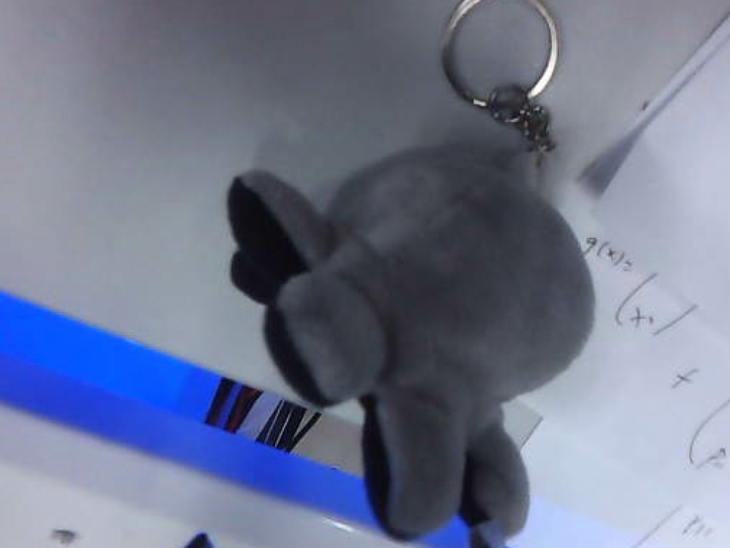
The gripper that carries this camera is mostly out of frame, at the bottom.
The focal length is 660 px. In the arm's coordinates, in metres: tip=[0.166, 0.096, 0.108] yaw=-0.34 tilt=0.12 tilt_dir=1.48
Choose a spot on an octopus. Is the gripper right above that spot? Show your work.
Octopus: at (429, 312)
Where the gripper would land: (346, 501)
Gap right in the image ≈ 0.012 m
Gap up in the image ≈ 0.023 m
Image right, in the arm's axes = (cos(yaw), sin(yaw)) = (cos(-0.34), sin(-0.34)) = (0.943, -0.333)
Image up, in the arm's axes = (-sin(yaw), cos(yaw)) = (0.333, 0.943)
Move = gap right · image right + gap up · image up = 0.012 · (0.943, -0.333) + 0.023 · (0.333, 0.943) = (0.019, 0.018) m
Goal = tip + move = (0.166, 0.096) + (0.019, 0.018) = (0.185, 0.114) m
Distance to move = √(0.019² + 0.018²) = 0.026 m
Lined up (within 0.02 m)? 0.026 ≥ 0.02, so no
